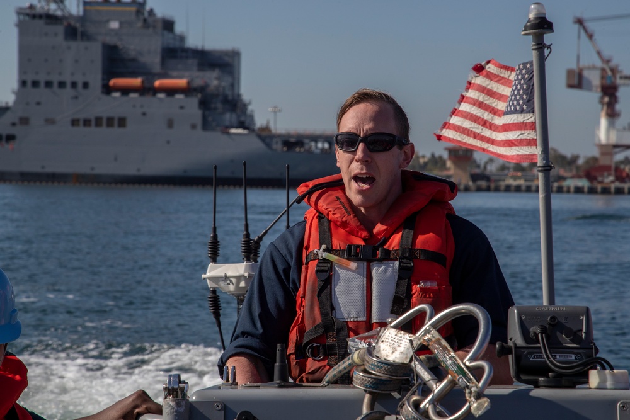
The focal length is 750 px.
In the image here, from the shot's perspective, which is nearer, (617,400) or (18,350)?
(617,400)

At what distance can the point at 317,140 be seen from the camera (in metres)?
69.9

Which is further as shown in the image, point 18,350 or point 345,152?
point 18,350

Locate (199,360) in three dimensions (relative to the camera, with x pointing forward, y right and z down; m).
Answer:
(10.56, -1.62, 2.11)

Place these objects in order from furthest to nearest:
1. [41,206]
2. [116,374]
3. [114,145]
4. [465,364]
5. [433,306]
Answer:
[114,145] → [41,206] → [116,374] → [433,306] → [465,364]

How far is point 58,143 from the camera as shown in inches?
2776

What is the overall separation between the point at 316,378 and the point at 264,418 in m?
0.84

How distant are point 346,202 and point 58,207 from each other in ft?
160

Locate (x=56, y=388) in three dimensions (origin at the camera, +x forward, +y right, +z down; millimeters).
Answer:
(8820, -3024, 2085)

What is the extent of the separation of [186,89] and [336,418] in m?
70.6

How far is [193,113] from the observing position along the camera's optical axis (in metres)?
68.9

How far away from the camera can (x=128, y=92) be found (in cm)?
7188

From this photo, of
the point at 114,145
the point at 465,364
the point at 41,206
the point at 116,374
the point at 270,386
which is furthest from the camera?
the point at 114,145

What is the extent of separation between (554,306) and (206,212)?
4556 cm

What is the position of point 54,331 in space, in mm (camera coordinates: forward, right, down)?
(12906, -4458, 2081)

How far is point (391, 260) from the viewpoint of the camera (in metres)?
2.73

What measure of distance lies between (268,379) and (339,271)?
0.50 meters

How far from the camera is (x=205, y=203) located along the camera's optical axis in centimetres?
5575

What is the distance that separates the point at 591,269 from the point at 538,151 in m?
20.5

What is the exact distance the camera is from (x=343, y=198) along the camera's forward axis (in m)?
2.95

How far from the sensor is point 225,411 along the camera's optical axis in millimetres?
1917

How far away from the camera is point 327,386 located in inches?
79.2

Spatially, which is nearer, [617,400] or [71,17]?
[617,400]
